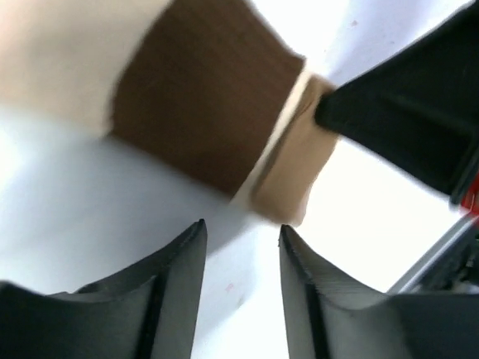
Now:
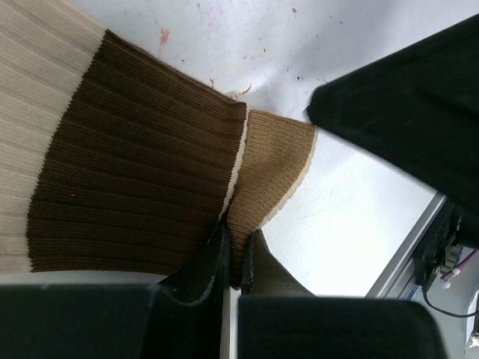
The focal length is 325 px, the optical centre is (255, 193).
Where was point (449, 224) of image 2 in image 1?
[461, 259]
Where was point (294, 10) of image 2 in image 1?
[354, 23]
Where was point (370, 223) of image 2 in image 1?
[387, 236]
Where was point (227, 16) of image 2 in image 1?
[300, 16]
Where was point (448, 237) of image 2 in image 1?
[459, 273]
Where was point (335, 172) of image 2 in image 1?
[364, 177]
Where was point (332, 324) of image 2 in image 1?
on the gripper
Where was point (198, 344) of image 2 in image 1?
on the gripper
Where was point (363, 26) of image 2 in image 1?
hidden
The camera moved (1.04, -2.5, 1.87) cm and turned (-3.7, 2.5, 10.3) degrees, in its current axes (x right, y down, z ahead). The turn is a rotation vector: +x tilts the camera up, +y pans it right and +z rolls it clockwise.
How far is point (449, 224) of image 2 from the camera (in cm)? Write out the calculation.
Same point in image 1: (461, 259)
Lens distortion: small
Without the rotation = (461, 259) rotated by (3.7, -2.5, -10.3) degrees = (447, 201)
Parallax in y = 201 - 224 = -23 px
Pixels from centre = 201 - 193 = 8 px
Depth = (focal length · move down - pixels from centre · move ahead) / parallax = (325 · (-2.5) - 8 · 1.87) / (-23) = (-812.5 - 14.96) / (-23) = -827.46 / (-23) = 36.0 cm
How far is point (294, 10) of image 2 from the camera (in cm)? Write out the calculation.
Same point in image 1: (354, 23)
Lens distortion: small
Without the rotation = (354, 23) rotated by (3.7, -2.5, -10.3) degrees = (308, -17)
Parallax in y = -17 - 10 = -27 px
Pixels from centre = -17 - 193 = -210 px
Depth = (focal length · move down - pixels from centre · move ahead) / parallax = (325 · (-2.5) - (-210) · 1.87) / (-27) = (-812.5 - (-392.7)) / (-27) = -419.8 / (-27) = 15.5 cm
